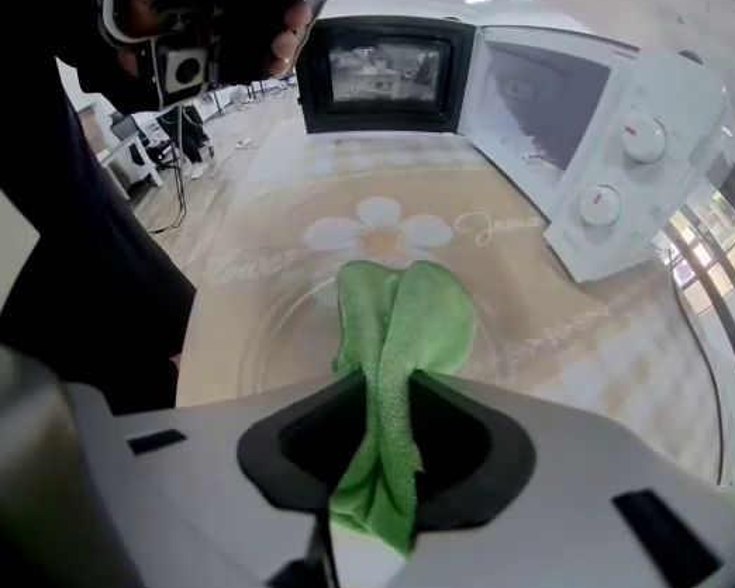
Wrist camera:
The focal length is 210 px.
Find which of the green cloth at <404, 321> and point <542, 234> lies farther from the camera.
[1] point <542, 234>
[2] the green cloth at <404, 321>
1

I want to know how far point <261, 249> is from the camera.
[1] 0.373 m
[2] 0.245 m
2

Camera-to-point <376, 401> range?
[1] 0.106 m
[2] 0.050 m
[3] 0.034 m
[4] 0.073 m
1

In this picture, how far from the camera is point <242, 298>?
[1] 0.211 m
[2] 0.313 m
1

What is the true 3D distance from point <261, 249> to the green cloth at <404, 321>?
[1] 0.210 m
[2] 0.130 m
1

